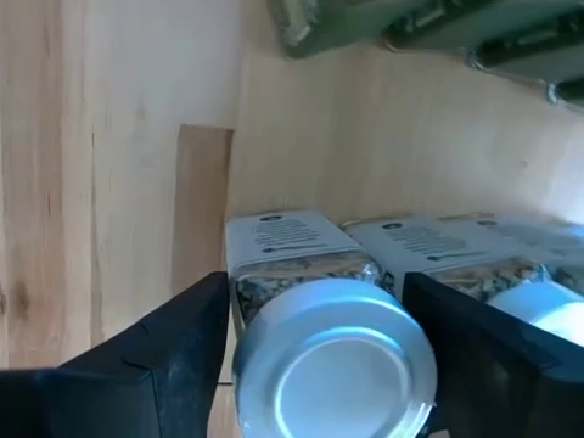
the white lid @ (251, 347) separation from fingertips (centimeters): 3.4
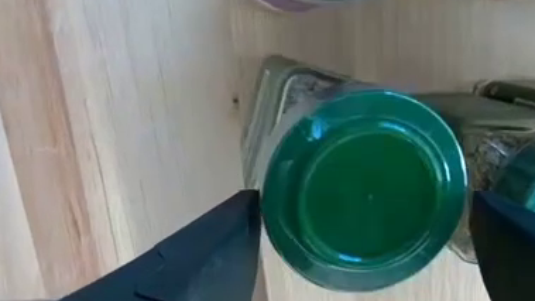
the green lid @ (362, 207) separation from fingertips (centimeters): 1.2
